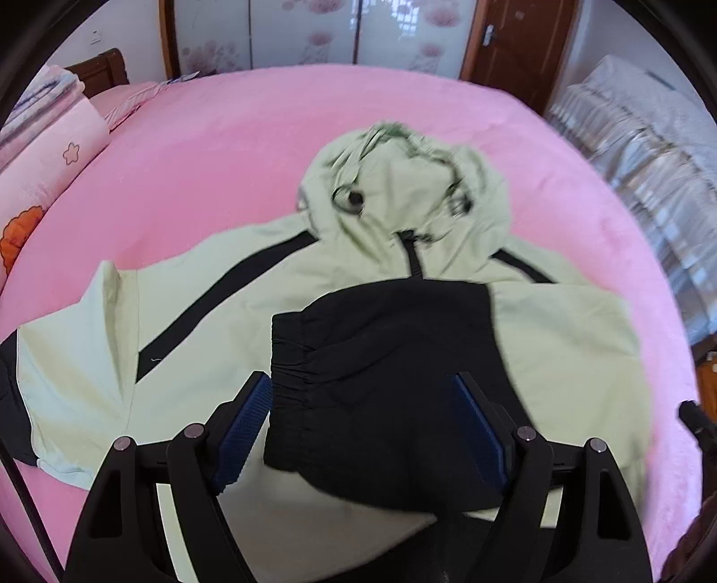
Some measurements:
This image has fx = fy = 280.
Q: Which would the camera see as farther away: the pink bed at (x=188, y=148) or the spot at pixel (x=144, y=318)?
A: The pink bed at (x=188, y=148)
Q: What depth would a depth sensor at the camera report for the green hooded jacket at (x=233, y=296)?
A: 8.4 inches
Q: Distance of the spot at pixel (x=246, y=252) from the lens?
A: 9.5 inches
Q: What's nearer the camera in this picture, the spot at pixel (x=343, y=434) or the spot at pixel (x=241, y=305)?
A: The spot at pixel (x=343, y=434)
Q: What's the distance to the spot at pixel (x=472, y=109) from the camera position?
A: 24.3 inches
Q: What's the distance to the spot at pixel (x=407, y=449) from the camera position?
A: 6.2 inches
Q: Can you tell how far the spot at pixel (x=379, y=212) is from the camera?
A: 10.9 inches
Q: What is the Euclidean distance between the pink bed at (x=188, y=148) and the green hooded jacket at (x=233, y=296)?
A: 16.2 inches
